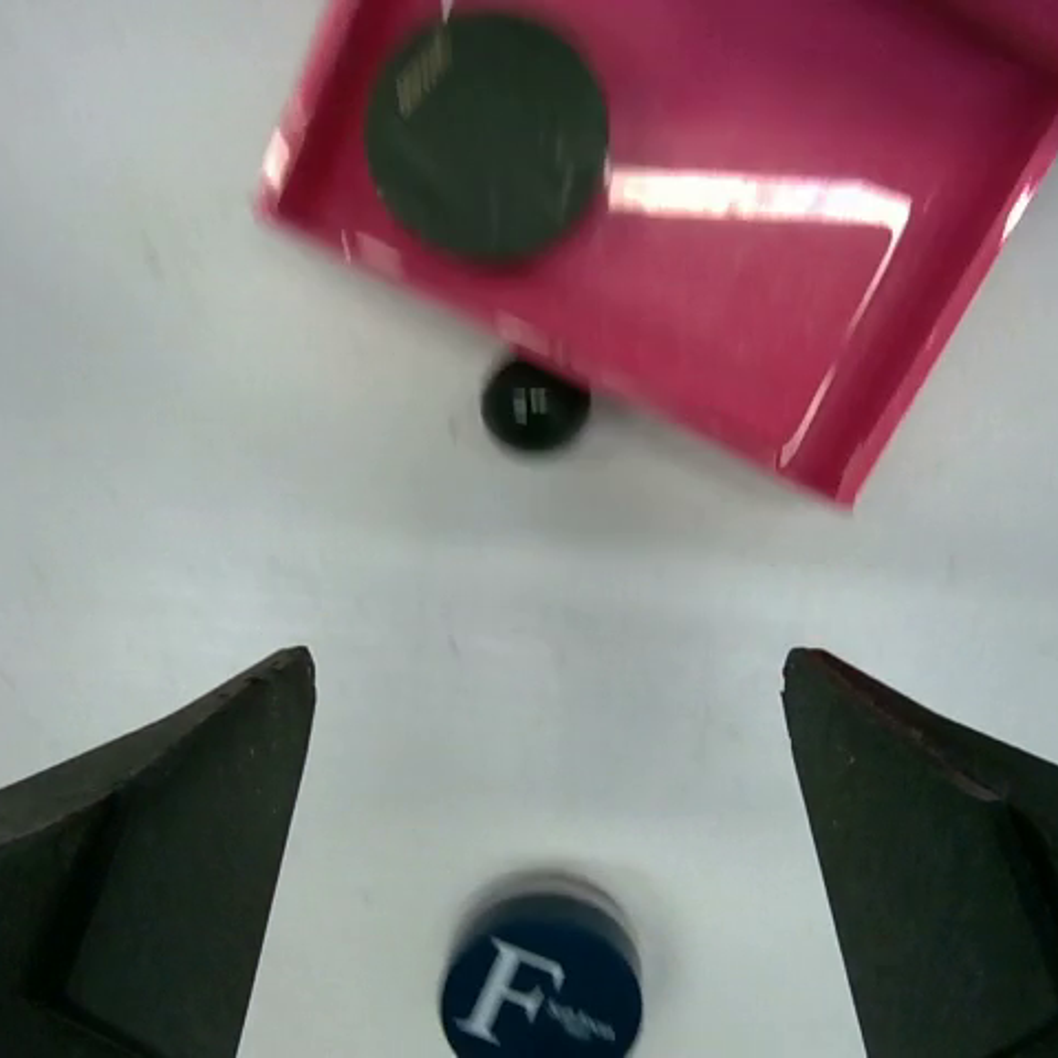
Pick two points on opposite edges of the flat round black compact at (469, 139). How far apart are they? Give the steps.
Actual span ≈ 5.9 cm
Opposite edges: (364, 139), (607, 139)
Span in the image = 607 - 364 = 243 px
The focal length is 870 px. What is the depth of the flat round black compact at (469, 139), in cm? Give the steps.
Depth = focal length * actual span / span in the image = 870 * 5.9 / 243 = 21.1 cm
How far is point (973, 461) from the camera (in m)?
0.258
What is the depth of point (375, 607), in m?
0.273
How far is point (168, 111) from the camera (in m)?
0.252
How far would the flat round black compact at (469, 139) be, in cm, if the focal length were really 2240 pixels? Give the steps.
Depth = focal length * actual span / span in the image = 2240 * 5.9 / 243 = 54.4 cm
